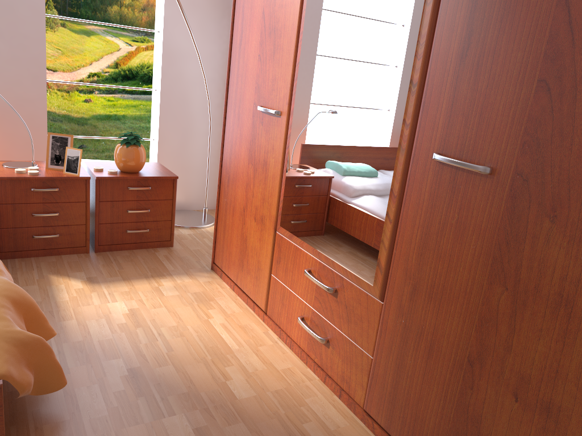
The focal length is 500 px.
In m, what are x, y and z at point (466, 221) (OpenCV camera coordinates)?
(0.44, 0.01, 1.26)

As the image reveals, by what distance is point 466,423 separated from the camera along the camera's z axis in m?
1.29

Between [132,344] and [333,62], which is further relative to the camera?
[132,344]

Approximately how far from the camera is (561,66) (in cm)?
103

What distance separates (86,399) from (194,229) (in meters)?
1.77

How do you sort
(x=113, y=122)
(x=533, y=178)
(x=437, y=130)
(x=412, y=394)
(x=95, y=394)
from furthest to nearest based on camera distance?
(x=113, y=122) > (x=95, y=394) > (x=412, y=394) > (x=437, y=130) > (x=533, y=178)

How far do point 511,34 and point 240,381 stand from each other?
4.49 ft

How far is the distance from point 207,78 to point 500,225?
8.92 feet

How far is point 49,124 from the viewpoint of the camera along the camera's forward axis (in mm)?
4885

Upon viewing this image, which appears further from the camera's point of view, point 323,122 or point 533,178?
point 323,122

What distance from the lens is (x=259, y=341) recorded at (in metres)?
2.06

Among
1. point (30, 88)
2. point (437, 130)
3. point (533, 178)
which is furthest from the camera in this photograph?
point (30, 88)

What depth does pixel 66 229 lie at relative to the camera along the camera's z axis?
2.63m

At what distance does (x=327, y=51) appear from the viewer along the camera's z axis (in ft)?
5.64

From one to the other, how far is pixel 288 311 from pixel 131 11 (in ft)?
12.9

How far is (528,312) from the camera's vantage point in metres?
1.12

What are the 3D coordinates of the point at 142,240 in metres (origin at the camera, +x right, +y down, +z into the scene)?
(-0.84, 0.13, 2.86)

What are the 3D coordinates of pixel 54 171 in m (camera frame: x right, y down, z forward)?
(-1.23, -0.24, 2.61)

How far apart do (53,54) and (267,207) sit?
12.0 ft

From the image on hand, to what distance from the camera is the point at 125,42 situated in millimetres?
4873

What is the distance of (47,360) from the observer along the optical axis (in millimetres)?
1461

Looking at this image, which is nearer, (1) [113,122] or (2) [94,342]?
(2) [94,342]

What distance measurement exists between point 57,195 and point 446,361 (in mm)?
2070
